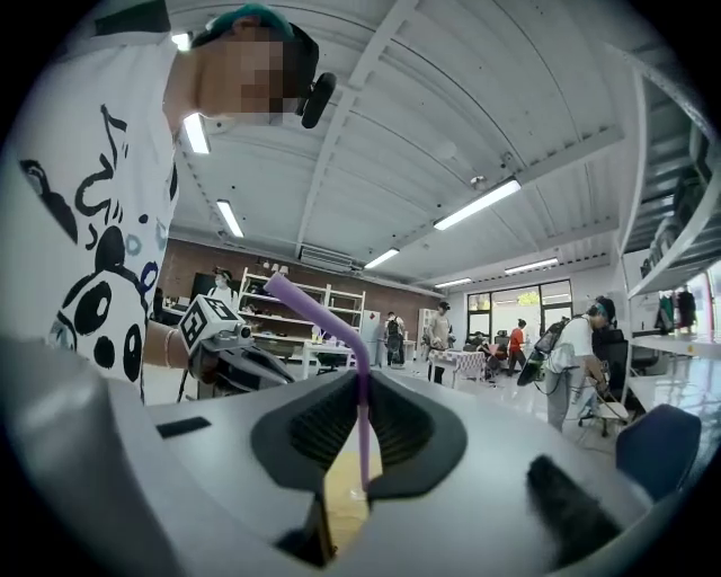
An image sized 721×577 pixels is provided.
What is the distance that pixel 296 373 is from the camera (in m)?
3.15

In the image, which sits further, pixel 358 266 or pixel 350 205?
pixel 358 266

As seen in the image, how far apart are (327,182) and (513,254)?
3.98 metres

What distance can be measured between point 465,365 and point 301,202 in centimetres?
386.0

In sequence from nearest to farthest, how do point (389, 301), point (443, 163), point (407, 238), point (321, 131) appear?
point (321, 131) < point (443, 163) < point (407, 238) < point (389, 301)

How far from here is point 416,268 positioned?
16.424 feet

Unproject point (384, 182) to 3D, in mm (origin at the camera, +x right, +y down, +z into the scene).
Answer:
(296, -1430, 2098)

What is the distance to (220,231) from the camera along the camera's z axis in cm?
289.2

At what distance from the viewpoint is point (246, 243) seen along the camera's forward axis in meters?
4.23

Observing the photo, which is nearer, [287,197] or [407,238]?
[287,197]

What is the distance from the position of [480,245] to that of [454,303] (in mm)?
2623

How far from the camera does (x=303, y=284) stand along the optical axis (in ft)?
15.76

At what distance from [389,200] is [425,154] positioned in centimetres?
92.6

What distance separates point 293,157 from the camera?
69.01 inches

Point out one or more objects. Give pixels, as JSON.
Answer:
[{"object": "purple straw", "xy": [319, 314]}]

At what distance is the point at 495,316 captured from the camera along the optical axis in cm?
467.3

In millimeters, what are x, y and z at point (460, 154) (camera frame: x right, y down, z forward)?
(1089, -1480, 1471)

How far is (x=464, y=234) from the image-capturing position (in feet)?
9.69
